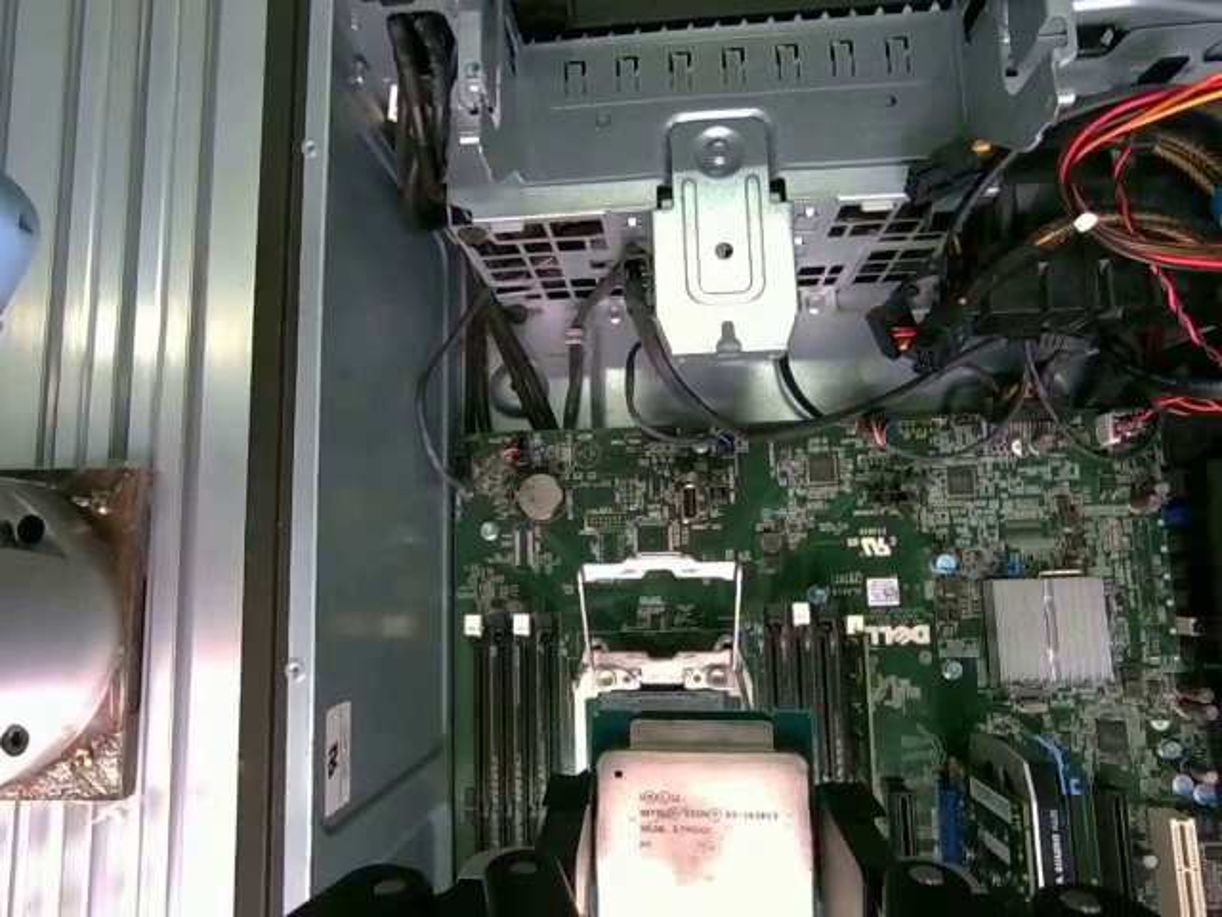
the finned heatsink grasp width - 4.7 cm
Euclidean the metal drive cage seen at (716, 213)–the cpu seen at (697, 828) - 19.6 cm
